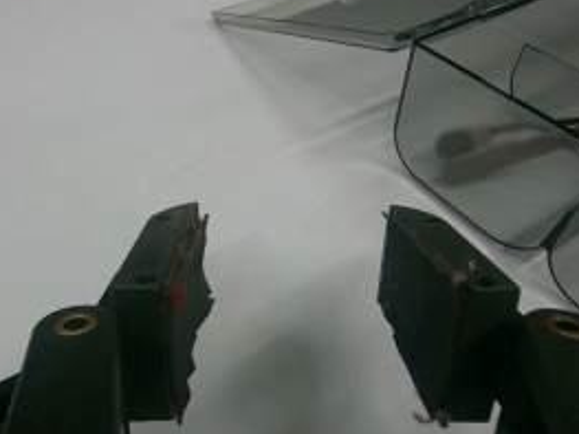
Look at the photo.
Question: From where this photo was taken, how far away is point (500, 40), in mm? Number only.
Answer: 171

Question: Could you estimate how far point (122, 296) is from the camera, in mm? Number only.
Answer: 72

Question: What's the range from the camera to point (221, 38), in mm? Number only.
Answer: 233

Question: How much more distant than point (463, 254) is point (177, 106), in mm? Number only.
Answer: 118

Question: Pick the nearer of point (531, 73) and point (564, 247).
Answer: point (564, 247)

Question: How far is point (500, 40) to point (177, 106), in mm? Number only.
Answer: 122

